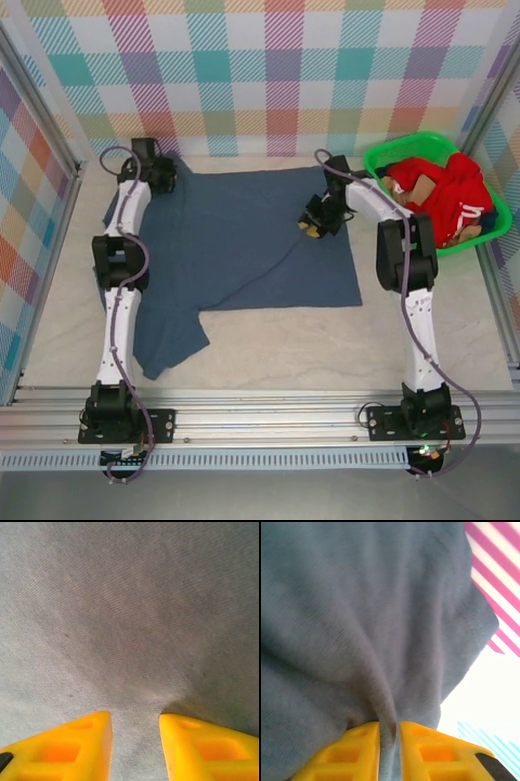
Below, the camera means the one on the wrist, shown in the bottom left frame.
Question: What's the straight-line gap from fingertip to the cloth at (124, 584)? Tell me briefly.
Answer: The separation between the fingertips and the cloth at (124, 584) measures 2.0 in.

